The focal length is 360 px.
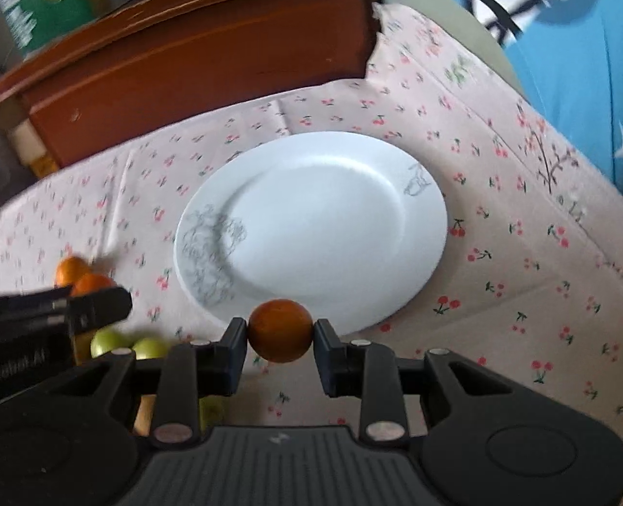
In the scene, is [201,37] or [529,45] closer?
[529,45]

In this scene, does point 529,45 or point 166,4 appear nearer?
point 529,45

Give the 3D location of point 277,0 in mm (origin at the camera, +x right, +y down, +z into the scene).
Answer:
(-30, -266, 313)

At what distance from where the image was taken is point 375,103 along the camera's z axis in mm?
368

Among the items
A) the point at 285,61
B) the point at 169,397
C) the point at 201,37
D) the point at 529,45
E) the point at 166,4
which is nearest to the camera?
the point at 169,397

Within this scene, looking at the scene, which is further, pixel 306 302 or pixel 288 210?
pixel 288 210

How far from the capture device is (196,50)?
1.103ft

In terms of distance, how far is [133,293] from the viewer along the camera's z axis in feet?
0.853

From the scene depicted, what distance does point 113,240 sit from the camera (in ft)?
0.987

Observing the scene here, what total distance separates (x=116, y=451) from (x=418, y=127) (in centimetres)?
35.2

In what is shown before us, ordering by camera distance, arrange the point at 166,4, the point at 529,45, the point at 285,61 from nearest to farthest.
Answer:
the point at 529,45, the point at 166,4, the point at 285,61

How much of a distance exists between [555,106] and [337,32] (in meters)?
0.278

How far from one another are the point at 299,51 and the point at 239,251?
0.255 metres

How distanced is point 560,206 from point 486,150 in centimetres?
8.4

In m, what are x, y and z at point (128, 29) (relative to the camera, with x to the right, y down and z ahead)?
(-0.182, -0.230, 0.282)

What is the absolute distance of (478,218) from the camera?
0.840ft

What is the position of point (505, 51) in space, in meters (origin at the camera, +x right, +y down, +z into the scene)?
(0.131, -0.130, 0.186)

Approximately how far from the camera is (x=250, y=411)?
192 mm

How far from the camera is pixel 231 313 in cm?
22.3

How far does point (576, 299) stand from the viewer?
193 mm

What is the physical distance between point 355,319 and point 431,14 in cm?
27.1

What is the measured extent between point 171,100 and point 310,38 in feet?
0.586

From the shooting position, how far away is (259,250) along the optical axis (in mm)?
264
